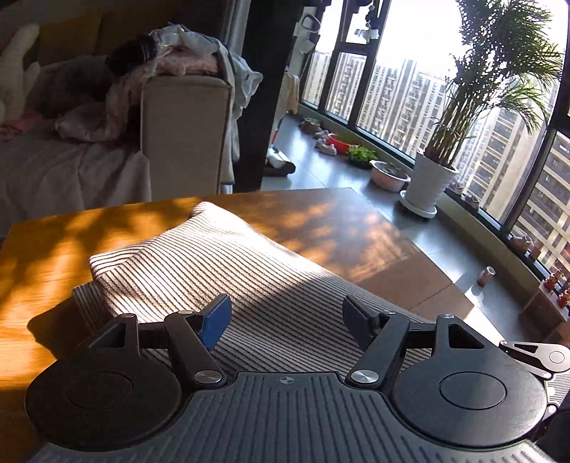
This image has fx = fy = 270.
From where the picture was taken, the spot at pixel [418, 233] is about 154 cm away.
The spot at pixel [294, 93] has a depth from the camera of 148 cm.
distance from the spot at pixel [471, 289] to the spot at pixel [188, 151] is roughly 149 cm
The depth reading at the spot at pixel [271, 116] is 126 cm.
